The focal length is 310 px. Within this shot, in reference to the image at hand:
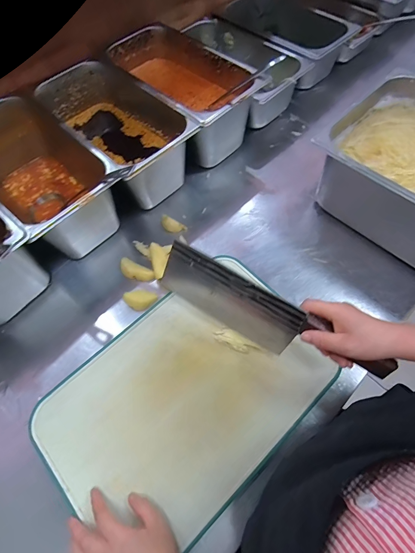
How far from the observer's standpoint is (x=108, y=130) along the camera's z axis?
706 millimetres

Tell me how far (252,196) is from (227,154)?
112 millimetres

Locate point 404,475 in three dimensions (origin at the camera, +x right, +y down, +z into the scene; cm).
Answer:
(12.3, 12.4, 19.2)

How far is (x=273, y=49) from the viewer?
2.159ft

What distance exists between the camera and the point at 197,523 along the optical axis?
37.8 centimetres

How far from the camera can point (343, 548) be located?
0.173 m

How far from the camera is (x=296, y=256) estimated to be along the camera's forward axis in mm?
554

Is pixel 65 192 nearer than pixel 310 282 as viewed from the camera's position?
No

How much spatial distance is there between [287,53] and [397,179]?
37.2 cm

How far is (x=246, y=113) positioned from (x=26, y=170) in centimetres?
46.1

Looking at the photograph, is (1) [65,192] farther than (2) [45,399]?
Yes

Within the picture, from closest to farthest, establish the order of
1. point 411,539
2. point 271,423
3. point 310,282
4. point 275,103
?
1. point 411,539
2. point 271,423
3. point 310,282
4. point 275,103

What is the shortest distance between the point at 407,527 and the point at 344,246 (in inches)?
18.08

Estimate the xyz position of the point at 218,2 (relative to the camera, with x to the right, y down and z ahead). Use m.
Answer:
(0.025, -0.640, 0.717)

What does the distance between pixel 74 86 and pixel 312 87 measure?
21.19 inches

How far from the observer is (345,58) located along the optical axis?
78.9cm

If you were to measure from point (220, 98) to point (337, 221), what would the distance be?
335 mm

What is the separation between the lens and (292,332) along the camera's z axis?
403 mm

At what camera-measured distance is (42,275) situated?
520 mm

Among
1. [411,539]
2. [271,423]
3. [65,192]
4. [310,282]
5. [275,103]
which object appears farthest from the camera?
[275,103]

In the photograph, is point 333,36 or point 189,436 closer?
point 189,436

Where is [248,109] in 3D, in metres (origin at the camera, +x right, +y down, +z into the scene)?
(0.081, -0.332, 0.609)

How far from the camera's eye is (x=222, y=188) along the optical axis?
2.069 feet
